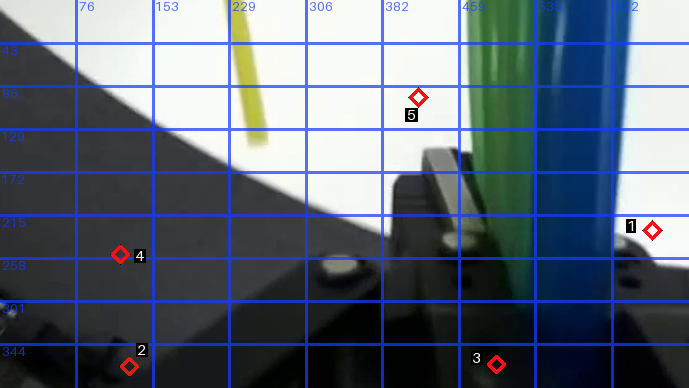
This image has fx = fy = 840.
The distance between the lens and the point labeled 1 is 68 centimetres.
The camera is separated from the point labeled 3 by 10 centimetres.
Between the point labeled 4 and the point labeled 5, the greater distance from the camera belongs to the point labeled 4.
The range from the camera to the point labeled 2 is 385 centimetres.
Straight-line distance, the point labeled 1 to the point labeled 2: 347 centimetres.
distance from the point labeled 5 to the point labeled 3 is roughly 53 centimetres
